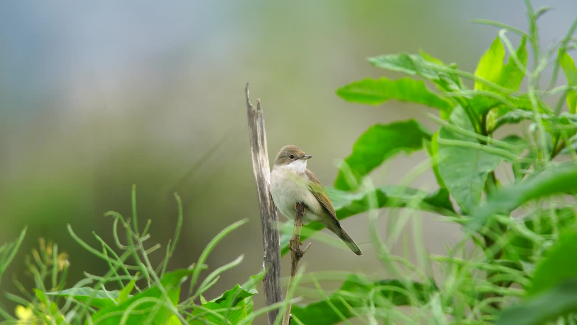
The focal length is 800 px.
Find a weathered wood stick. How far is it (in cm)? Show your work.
Position in the image: (265, 206)
Endpoints: (246, 82), (274, 322)
Size in the image = √((274 − 246)² + (322 − 82)²) = 242 px
Actual size ≈ 25.6 cm
Distance = focal length × actual size / size in the image = 800 × 25.6 / 242 = 84.6 cm
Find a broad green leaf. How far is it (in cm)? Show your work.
Position in the image: (381, 199)
Endpoints: (286, 224), (446, 192)
Size in the image = √((446 − 286)² + (224 − 192)²) = 163 px
Actual size ≈ 18.2 cm
Distance = focal length × actual size / size in the image = 800 × 18.2 / 163 = 89.3 cm
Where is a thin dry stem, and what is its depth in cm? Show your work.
Position in the image: (295, 255)
Endpoints: (286, 324), (302, 204)
Size in the image = √((302 − 286)² + (324 − 204)²) = 121 px
Actual size ≈ 13.1 cm
Distance = focal length × actual size / size in the image = 800 × 13.1 / 121 = 86.6 cm
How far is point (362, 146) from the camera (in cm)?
97.2
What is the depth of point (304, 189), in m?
1.334
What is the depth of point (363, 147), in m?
0.972
